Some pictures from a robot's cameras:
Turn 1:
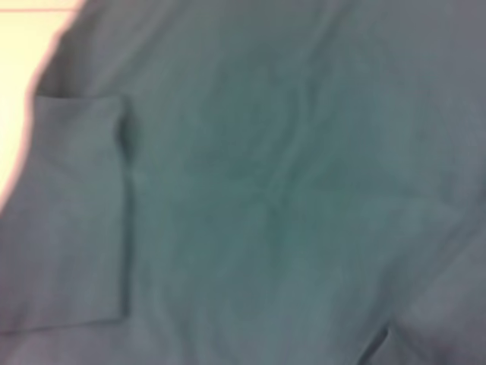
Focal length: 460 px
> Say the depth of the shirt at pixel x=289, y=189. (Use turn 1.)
Approx. 30.5 cm
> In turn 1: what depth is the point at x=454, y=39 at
Approx. 30.0 cm
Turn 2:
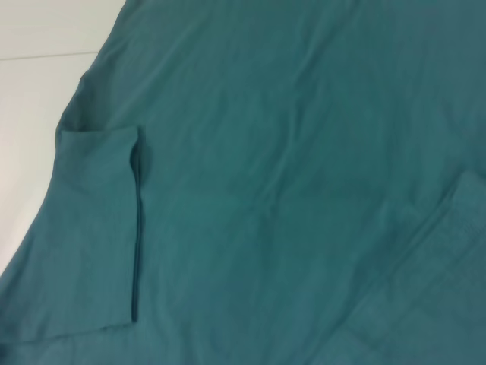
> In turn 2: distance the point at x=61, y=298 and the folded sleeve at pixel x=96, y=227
Approx. 6.6 cm
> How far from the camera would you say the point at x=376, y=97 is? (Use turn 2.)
Approx. 33.6 cm
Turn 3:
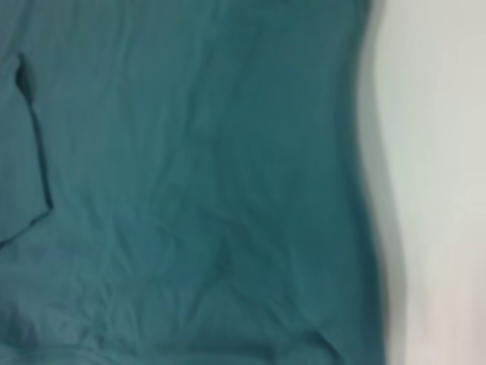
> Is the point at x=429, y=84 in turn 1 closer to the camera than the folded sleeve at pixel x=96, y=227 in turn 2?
Yes
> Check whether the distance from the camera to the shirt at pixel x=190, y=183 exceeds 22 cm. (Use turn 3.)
Yes
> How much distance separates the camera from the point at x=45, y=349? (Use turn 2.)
Approx. 38.8 cm
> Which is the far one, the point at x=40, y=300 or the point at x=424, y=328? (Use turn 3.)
The point at x=40, y=300
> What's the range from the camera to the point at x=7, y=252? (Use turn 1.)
Approx. 38.1 cm
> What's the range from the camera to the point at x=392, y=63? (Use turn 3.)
Approx. 26.2 cm
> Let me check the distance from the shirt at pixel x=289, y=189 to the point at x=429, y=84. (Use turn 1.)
Approx. 11.1 cm
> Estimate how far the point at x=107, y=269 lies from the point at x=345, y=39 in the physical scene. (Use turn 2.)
Approx. 27.3 cm
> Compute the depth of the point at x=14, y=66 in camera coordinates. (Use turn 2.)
Approx. 61.9 cm
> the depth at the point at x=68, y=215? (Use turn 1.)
Approx. 37.2 cm
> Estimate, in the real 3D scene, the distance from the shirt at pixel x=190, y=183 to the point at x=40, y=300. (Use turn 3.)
Approx. 19.1 cm
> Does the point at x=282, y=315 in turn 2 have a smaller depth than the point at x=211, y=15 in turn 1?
Yes
